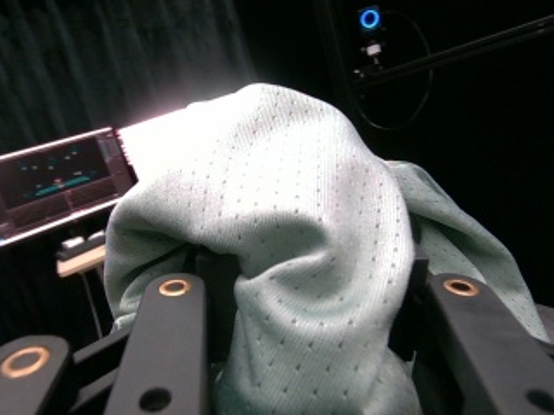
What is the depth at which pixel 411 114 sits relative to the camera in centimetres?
130.5

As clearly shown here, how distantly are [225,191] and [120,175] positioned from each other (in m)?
1.757

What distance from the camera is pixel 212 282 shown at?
78 millimetres

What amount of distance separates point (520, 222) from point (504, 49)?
0.527 metres

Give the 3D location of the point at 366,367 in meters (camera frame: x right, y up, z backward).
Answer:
(0.016, -0.028, -0.066)

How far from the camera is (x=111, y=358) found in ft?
0.223

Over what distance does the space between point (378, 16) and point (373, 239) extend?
1.389m

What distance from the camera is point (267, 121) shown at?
0.279 feet

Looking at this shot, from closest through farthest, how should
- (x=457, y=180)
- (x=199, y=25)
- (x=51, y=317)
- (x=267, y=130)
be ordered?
(x=267, y=130) < (x=457, y=180) < (x=51, y=317) < (x=199, y=25)

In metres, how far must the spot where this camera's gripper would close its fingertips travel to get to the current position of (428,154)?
1.324

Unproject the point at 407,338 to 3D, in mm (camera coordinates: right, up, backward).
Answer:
(27, -27, -80)

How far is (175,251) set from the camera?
91 mm

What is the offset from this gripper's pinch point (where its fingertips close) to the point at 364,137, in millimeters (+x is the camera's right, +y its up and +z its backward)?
(329, 276, -1342)

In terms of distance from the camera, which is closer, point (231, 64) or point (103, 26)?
point (103, 26)

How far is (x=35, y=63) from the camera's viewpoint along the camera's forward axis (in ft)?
5.423

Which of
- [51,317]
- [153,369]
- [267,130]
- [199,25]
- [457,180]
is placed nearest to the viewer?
[153,369]

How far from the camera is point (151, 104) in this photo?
195.3 centimetres

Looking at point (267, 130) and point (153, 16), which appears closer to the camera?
point (267, 130)

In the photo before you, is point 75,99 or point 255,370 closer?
point 255,370

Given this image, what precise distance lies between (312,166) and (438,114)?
1.303 m

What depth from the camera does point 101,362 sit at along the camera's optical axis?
0.066 meters

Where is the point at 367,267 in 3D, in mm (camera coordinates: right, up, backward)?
(17, -11, -72)

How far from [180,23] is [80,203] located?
1125 mm

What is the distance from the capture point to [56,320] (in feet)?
5.783

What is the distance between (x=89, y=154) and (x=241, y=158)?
1734 mm

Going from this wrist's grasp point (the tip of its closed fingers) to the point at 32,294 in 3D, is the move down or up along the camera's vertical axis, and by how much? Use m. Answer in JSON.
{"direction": "down", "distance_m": 0.400}

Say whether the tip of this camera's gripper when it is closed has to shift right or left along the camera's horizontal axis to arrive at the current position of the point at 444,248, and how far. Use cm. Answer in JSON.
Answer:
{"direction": "right", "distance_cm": 3.9}
